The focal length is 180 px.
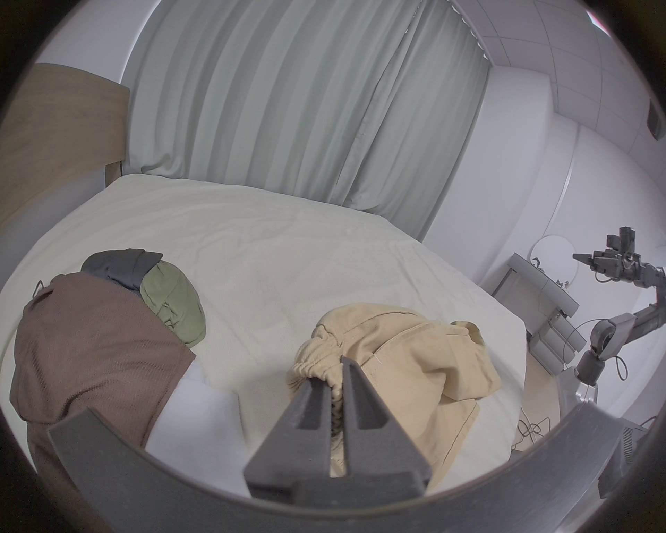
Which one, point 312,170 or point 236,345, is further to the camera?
point 312,170

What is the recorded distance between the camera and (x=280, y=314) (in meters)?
0.30

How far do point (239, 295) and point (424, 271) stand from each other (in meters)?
0.72

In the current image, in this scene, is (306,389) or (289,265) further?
(289,265)

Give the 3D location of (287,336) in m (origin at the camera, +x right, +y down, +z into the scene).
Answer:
(-0.071, 0.108, 0.265)

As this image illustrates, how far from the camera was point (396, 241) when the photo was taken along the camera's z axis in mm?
997

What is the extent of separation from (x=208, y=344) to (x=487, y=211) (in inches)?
94.27

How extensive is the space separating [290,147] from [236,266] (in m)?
0.97

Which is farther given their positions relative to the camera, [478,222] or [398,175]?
[478,222]

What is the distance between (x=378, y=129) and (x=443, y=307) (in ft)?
4.21

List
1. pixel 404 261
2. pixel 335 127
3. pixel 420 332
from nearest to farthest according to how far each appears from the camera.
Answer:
pixel 420 332, pixel 404 261, pixel 335 127

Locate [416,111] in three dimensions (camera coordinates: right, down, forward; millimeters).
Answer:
(677, -1268, 1091)

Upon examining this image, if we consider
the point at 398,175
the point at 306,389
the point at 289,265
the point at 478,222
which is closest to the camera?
the point at 306,389

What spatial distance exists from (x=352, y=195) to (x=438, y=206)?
117.7cm

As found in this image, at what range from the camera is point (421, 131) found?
48.22 inches

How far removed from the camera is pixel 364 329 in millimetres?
110

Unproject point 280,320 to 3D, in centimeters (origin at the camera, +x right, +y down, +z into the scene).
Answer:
(-8.7, 8.7, 28.5)

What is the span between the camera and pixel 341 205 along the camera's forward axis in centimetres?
137.7

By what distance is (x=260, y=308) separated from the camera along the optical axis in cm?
29.1

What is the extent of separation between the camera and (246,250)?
0.41m

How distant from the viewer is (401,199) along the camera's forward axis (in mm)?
1597

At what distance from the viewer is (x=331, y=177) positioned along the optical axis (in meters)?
1.23

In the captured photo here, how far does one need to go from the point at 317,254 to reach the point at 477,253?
6.793 ft
